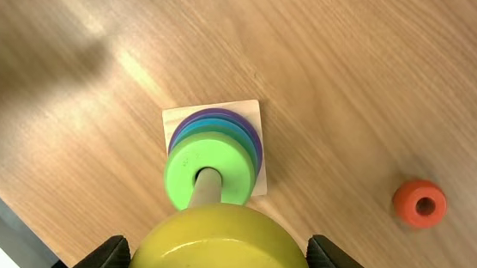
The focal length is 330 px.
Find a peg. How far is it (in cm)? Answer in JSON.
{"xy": [208, 187], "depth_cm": 15.7}
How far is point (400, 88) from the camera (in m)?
0.299
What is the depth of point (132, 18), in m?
0.296
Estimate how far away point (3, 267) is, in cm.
32.9
